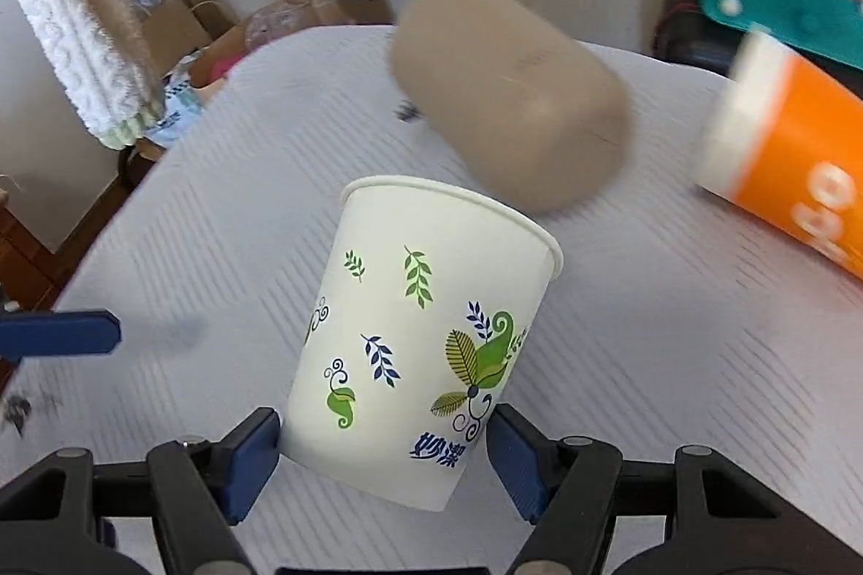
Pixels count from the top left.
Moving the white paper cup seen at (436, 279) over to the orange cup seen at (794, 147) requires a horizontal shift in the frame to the right.
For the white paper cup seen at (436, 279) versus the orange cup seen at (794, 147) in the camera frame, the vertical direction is down.
